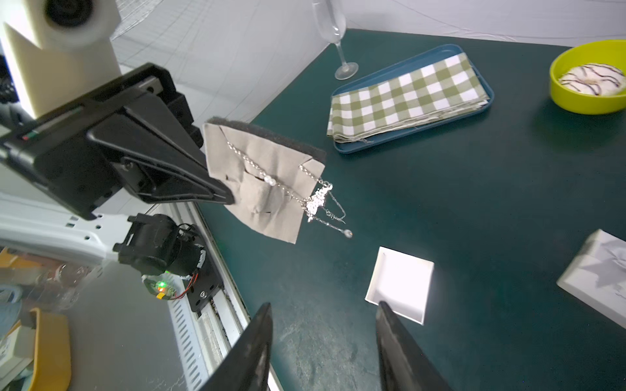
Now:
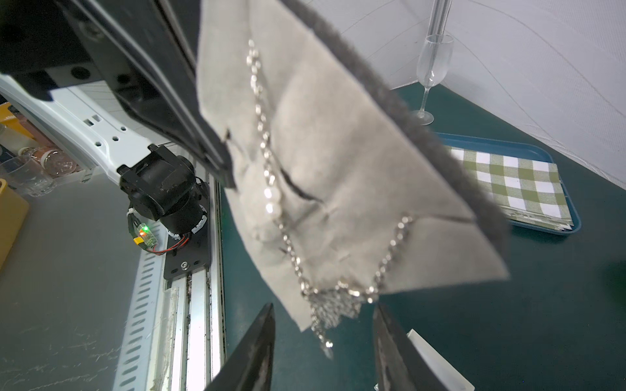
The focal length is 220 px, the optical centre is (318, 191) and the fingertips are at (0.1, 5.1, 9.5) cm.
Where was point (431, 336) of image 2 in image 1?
[397, 241]
